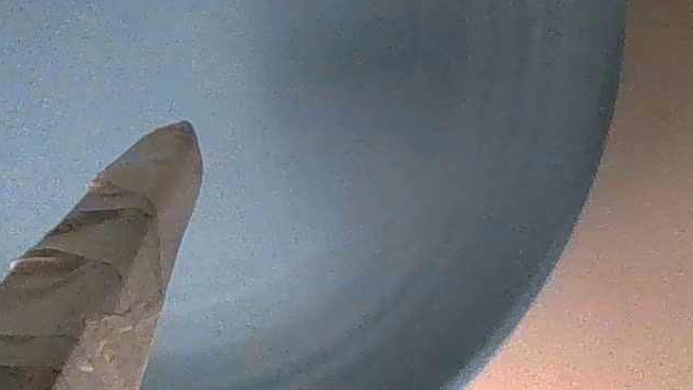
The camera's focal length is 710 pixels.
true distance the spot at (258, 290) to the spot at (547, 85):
8 cm
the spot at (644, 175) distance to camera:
14 cm
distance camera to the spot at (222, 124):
16 cm
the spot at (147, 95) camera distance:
17 cm
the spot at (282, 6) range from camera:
16 cm
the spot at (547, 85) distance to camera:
14 cm
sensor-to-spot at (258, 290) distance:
16 cm
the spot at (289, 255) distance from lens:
16 cm
